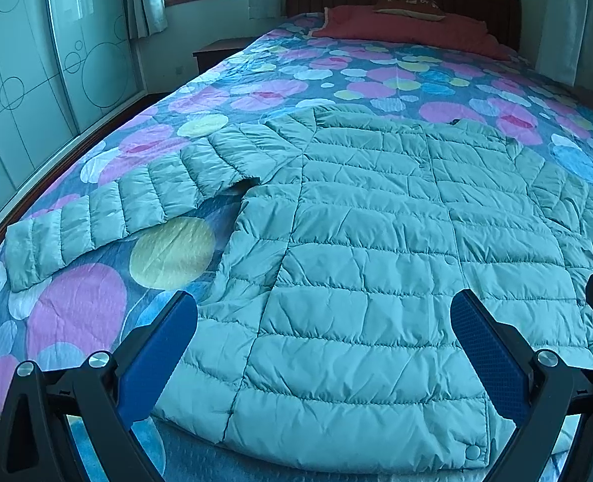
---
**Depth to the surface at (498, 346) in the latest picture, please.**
2.7 inches

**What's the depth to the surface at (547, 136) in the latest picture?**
19.4 inches

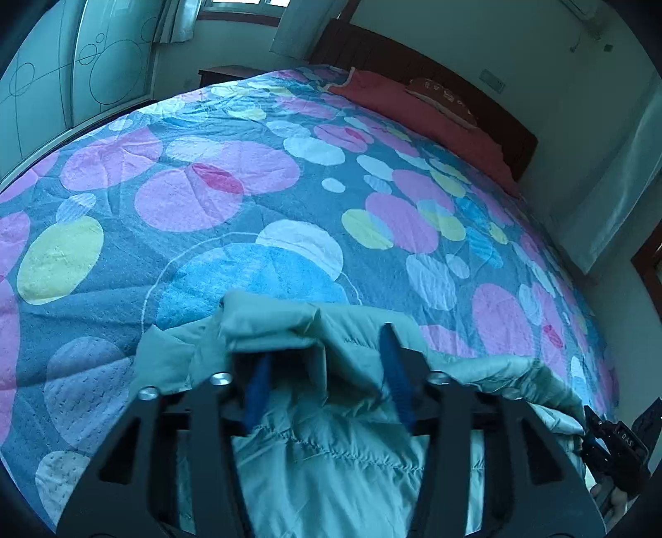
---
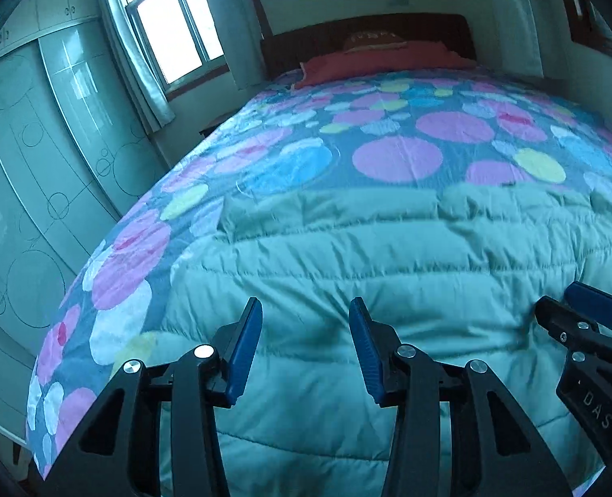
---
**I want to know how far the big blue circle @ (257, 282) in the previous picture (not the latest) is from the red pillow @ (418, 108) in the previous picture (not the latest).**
41.5 inches

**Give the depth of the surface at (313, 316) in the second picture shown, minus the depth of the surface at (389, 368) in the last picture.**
1.7 inches

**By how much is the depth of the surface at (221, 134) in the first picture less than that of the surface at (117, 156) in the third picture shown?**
43.0 inches

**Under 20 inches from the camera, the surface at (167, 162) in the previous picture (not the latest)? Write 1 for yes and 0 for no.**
1

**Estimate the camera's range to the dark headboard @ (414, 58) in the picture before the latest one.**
39.0 inches

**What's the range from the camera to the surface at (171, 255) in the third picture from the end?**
12.7 inches

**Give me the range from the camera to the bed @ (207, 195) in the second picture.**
9.3 inches

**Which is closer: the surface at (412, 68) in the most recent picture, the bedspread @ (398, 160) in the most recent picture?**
The bedspread @ (398, 160) in the most recent picture

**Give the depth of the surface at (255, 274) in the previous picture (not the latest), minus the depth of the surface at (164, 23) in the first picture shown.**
-59.4 inches

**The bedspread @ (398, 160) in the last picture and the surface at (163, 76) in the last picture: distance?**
94.6 inches

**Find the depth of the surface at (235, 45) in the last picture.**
45.0 inches

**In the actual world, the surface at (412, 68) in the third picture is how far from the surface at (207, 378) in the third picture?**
53.2 inches

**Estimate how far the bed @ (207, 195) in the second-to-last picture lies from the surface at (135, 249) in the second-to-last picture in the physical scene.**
4.0 inches

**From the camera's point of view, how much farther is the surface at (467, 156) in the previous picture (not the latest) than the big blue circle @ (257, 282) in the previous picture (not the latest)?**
27.8 inches

